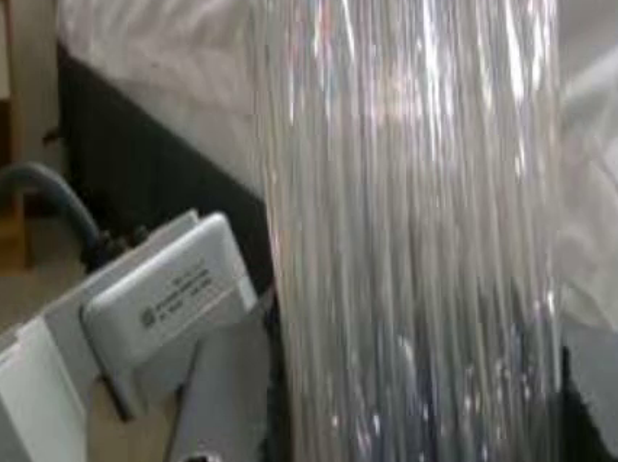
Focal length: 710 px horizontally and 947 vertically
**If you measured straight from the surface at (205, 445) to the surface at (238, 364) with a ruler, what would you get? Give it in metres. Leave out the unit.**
0.016

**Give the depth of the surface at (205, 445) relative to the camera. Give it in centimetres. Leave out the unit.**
8.5

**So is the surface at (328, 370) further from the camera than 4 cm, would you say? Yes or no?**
yes

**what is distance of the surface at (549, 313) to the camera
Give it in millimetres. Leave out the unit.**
94

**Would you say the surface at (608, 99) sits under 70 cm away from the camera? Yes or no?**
yes

